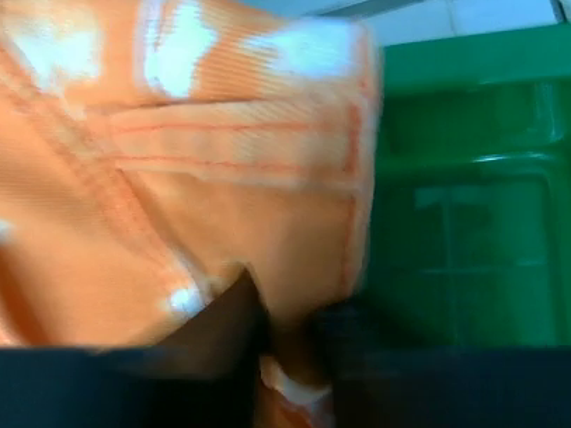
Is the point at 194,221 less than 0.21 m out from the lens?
Yep
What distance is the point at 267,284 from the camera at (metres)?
0.113 m
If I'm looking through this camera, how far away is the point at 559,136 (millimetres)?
144 mm
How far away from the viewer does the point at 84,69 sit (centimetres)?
13.3 cm
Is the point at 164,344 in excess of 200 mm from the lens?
Nope
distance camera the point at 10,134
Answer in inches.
5.8 in
